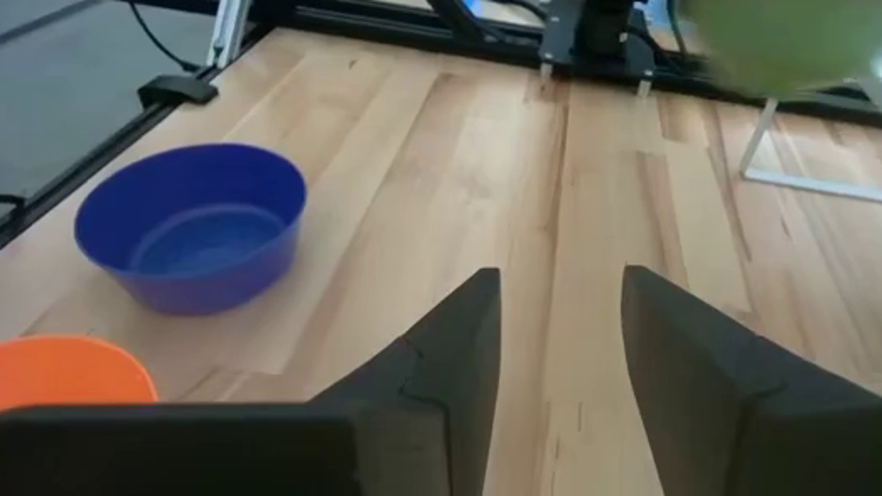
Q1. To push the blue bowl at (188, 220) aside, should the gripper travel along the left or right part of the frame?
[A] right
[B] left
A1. B

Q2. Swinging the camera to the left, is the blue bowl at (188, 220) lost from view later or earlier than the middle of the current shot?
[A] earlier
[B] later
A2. B

